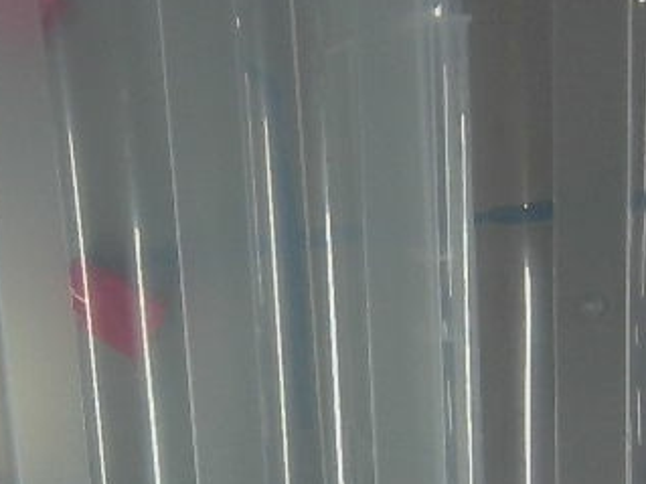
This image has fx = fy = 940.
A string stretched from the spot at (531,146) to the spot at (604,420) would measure 6 inches.
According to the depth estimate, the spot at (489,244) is 19 inches from the camera.
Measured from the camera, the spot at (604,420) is 20 inches away.
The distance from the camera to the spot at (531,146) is 19 inches.
